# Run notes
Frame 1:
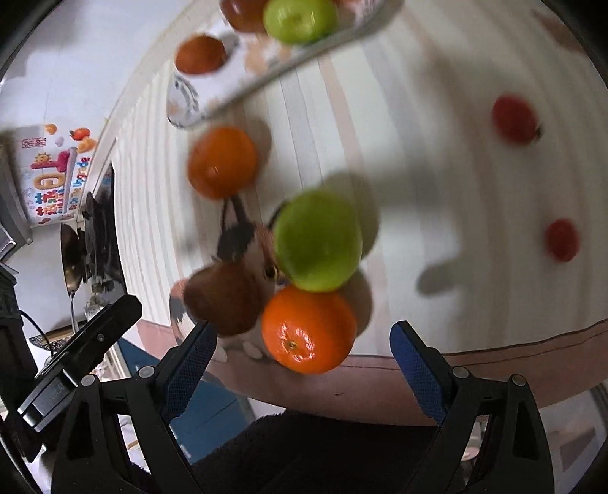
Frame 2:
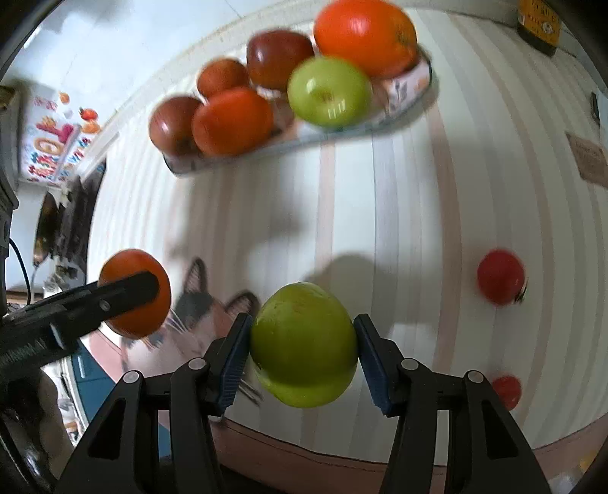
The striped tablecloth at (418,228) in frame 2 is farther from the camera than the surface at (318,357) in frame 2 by 1.9 inches.
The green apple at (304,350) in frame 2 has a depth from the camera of 3.6 inches.
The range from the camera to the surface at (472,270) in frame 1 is 4.8 inches.
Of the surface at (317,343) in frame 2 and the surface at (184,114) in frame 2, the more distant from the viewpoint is the surface at (184,114) in frame 2.
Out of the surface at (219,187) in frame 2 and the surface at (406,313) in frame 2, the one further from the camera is the surface at (219,187) in frame 2.
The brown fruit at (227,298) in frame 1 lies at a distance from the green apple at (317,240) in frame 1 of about 3.5 inches.
